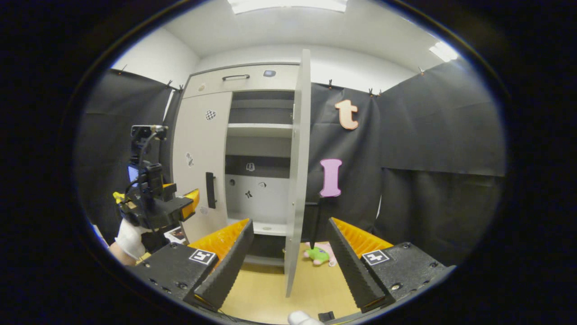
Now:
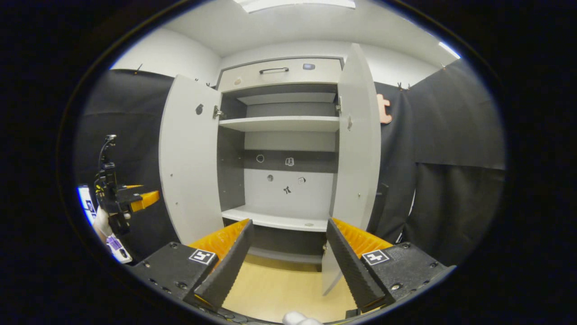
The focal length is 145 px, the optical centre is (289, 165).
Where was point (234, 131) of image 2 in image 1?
hidden
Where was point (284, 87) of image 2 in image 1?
[244, 94]
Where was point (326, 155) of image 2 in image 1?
[284, 161]
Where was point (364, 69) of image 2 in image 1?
[304, 78]
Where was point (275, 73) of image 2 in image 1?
[237, 80]
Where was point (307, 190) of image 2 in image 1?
[267, 195]
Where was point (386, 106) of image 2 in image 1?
[353, 112]
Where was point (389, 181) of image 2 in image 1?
[354, 186]
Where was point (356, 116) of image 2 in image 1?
[297, 125]
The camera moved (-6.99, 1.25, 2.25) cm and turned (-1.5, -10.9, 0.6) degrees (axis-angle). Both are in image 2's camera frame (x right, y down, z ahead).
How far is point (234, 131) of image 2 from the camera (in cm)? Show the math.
In image 1: hidden, so can't triangulate
Depth by eye ≈ 67.8 cm
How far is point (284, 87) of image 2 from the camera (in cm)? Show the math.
In image 1: (244, 94)
Lens distortion: too large to triangulate
Depth by eye ≈ 49.4 cm
